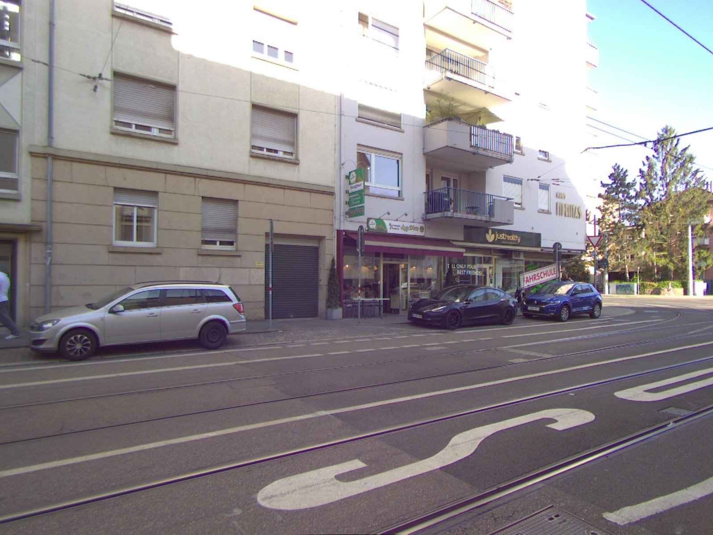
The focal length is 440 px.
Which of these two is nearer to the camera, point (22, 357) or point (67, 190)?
point (22, 357)

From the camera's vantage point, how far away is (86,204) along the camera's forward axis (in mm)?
12176

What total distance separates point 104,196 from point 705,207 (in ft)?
235

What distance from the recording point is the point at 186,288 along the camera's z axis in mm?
10174

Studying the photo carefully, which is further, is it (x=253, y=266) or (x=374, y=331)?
(x=253, y=266)

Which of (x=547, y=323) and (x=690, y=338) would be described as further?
(x=547, y=323)

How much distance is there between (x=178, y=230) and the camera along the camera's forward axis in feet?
44.2

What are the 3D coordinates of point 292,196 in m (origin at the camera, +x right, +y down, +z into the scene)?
(-2.31, -2.43, 15.69)

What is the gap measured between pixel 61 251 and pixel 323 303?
27.3 ft

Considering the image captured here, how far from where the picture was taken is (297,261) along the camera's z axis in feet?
53.3

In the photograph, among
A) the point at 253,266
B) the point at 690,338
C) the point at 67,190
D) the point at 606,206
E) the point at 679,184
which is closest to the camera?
the point at 690,338

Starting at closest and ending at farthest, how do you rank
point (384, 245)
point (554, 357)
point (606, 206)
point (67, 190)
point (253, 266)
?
point (554, 357) → point (67, 190) → point (253, 266) → point (384, 245) → point (606, 206)

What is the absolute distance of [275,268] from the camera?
51.7 feet

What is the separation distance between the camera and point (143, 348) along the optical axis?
31.6 feet

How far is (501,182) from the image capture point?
22.4 metres

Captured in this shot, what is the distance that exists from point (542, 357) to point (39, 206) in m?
12.7

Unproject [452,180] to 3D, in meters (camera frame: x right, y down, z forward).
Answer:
(4.90, -4.28, 22.45)

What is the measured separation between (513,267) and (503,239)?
3714 mm

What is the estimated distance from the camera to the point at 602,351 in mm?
8892

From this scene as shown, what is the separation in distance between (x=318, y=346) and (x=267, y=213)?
21.6 feet

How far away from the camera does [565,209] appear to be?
2542 cm

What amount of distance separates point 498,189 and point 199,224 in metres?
14.8

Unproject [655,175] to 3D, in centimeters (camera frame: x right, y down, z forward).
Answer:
(3682, -1081, 5440)
